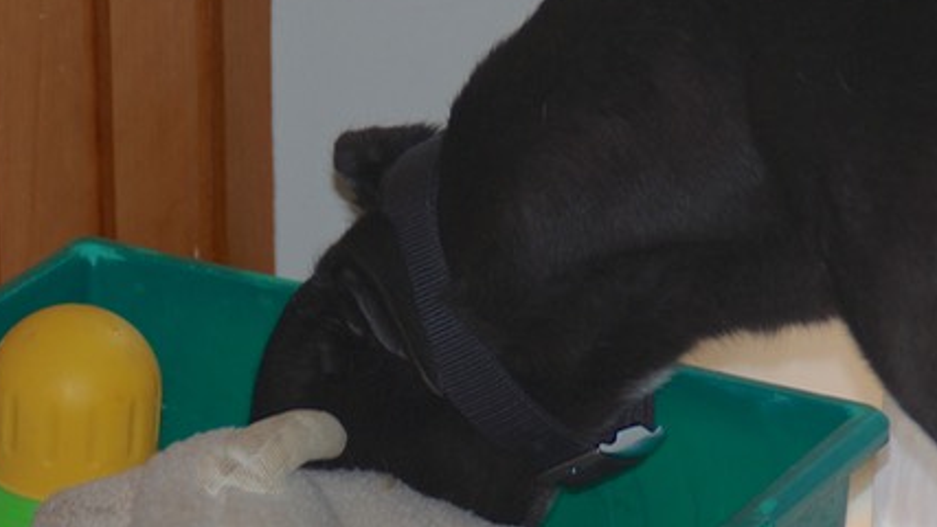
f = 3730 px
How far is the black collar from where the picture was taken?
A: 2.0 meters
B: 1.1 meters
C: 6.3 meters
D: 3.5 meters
A
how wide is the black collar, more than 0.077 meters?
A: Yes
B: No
B
